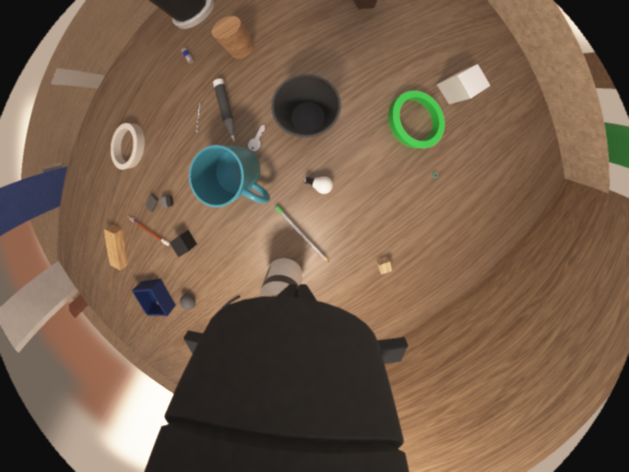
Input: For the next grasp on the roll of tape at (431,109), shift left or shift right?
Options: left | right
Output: right
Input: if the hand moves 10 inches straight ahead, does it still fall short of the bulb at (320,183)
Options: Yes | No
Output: No
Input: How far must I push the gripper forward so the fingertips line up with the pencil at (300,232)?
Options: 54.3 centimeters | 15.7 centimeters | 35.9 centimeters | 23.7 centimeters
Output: 23.7 centimeters
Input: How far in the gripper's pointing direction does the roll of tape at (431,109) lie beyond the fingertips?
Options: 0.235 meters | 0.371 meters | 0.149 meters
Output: 0.235 meters
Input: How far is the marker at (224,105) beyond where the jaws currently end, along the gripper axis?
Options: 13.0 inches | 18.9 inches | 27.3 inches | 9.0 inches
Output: 9.0 inches
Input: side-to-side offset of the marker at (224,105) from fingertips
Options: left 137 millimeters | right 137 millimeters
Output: left 137 millimeters
